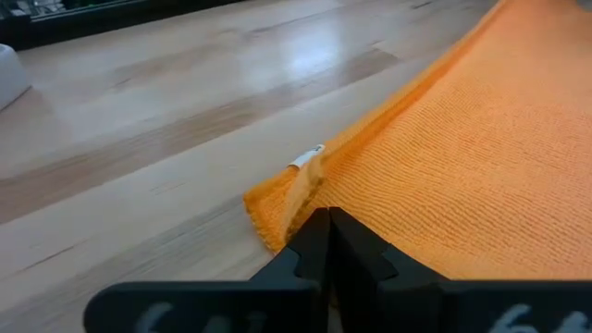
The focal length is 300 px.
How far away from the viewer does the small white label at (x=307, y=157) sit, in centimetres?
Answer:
12.9 centimetres
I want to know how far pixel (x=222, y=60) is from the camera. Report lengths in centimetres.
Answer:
21.9 centimetres
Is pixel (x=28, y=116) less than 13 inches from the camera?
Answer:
yes
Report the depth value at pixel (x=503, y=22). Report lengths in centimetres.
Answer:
22.1 centimetres
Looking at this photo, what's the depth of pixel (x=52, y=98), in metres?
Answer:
0.193 metres
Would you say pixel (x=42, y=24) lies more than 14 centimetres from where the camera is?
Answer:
yes
